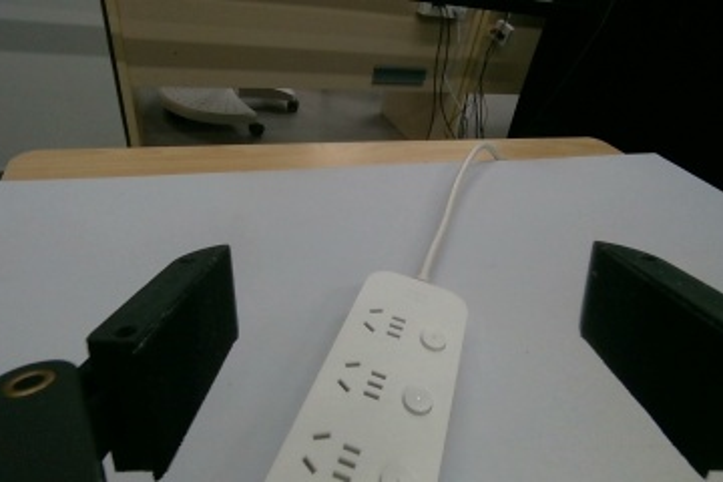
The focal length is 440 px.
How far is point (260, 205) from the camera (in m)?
0.38
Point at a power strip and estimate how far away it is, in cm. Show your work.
Location: (368, 430)
Opposite edges: (321, 368), (447, 430)
Size in pixels = sqrt((447 - 321)^2 + (430 - 368)^2) = 140 px
True size ≈ 6.7 cm
Depth = focal length * true size / size in pixels = 440 * 6.7 / 140 = 21.1 cm
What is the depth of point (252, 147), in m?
0.50
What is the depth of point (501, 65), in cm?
157.6
